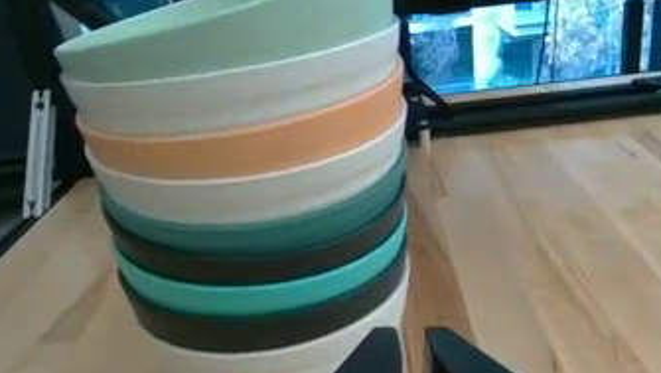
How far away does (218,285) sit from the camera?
269 millimetres

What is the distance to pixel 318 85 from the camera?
0.791 feet

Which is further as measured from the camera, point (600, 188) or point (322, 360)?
point (600, 188)

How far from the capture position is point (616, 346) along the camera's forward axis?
362 mm

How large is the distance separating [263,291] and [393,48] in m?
0.115

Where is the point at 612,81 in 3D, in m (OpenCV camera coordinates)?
(0.367, -0.134, 0.830)

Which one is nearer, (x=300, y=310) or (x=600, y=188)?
(x=300, y=310)

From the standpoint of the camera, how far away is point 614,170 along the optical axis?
23.66 inches

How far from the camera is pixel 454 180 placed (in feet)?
2.048

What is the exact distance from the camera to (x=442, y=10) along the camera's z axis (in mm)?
554

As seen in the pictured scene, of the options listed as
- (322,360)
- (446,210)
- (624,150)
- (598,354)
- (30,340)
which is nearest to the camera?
(322,360)

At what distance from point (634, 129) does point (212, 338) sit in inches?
22.96

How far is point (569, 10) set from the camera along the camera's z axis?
3407 millimetres

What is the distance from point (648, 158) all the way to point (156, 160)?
0.526 meters

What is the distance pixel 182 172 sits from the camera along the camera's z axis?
0.811 feet

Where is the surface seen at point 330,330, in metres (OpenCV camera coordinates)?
(0.000, 0.065, 0.285)

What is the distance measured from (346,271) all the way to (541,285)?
211 mm

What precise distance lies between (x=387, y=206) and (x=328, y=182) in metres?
0.042

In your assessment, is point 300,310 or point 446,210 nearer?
point 300,310

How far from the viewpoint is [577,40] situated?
345.6cm

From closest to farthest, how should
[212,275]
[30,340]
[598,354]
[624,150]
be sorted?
[212,275] → [598,354] → [30,340] → [624,150]

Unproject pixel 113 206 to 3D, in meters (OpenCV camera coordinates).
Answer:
(-0.093, 0.009, 0.277)

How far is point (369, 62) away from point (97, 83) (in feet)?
0.338
